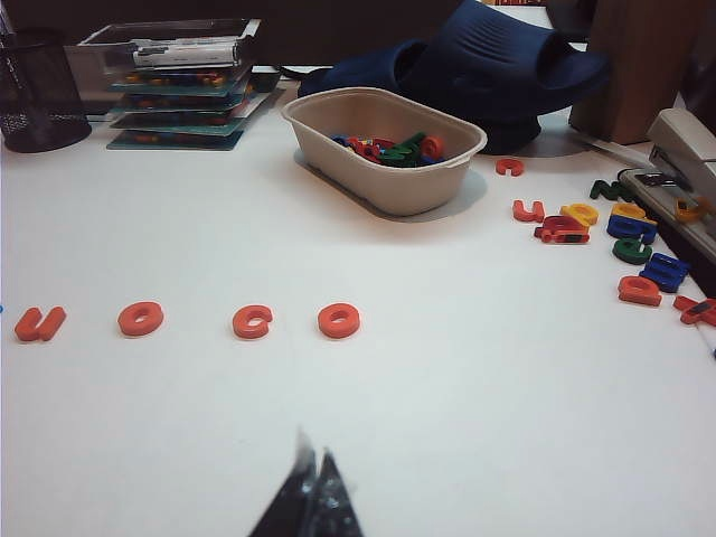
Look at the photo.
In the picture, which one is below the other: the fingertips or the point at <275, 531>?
The point at <275, 531>

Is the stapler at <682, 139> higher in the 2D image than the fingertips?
Yes

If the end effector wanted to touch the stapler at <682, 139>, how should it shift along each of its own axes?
Right: 23.3 cm, down: 3.3 cm and forward: 30.6 cm

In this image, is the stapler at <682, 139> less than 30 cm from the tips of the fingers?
No

